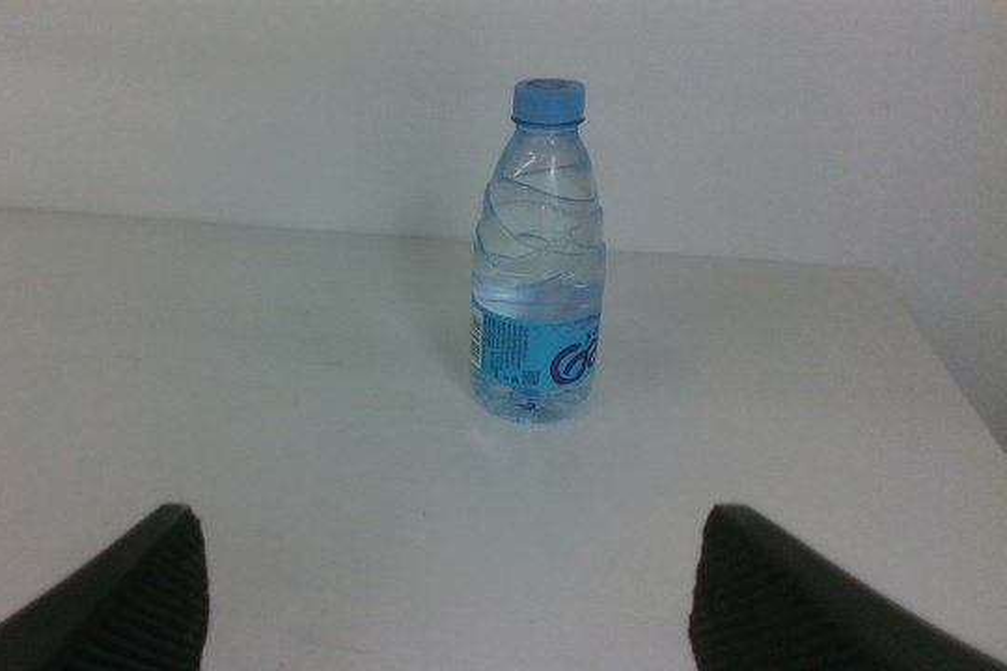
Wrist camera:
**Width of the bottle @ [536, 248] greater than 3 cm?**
yes

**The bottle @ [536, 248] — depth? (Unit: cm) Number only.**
38.2

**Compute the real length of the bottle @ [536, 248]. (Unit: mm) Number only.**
165

